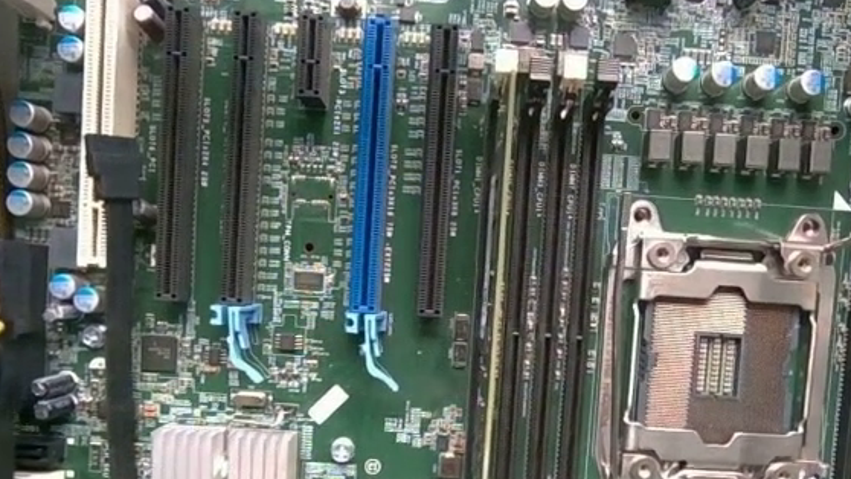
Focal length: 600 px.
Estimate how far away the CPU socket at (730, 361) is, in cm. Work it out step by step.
Real span ≈ 7.6 cm
Opposite edges: (603, 355), (828, 367)
Span in the image = sqrt((828 - 603)^2 + (367 - 355)^2) = 225 px
Distance = focal length * real span / span in the image = 600 * 7.6 / 225 = 20.3 cm
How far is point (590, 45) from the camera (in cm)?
19.3
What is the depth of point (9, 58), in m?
0.186
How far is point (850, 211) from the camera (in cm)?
19.7
